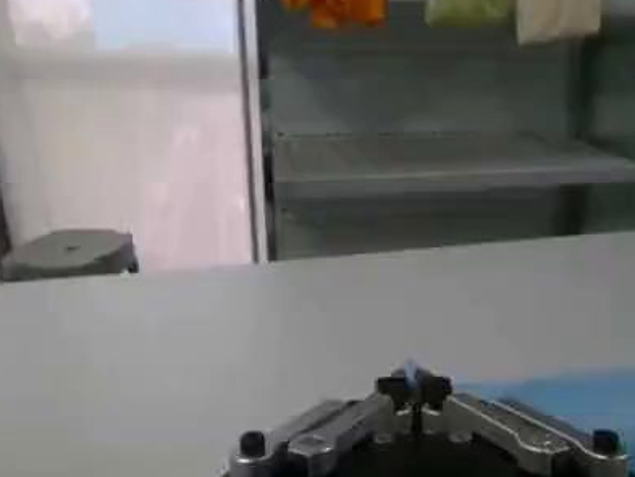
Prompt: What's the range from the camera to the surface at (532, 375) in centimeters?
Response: About 34 centimetres.

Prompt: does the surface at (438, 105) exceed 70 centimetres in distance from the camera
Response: Yes.

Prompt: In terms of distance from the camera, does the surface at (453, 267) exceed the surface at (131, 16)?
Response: No.

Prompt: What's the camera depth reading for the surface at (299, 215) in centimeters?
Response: About 143 centimetres.

